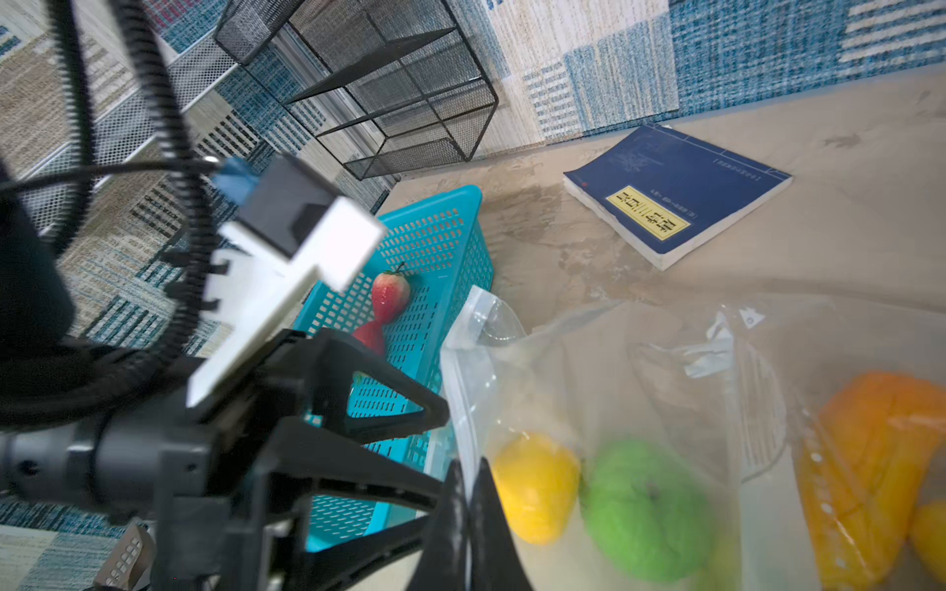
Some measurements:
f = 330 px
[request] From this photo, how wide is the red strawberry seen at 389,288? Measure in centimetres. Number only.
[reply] 5.7
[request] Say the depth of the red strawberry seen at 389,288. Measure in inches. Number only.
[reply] 18.9
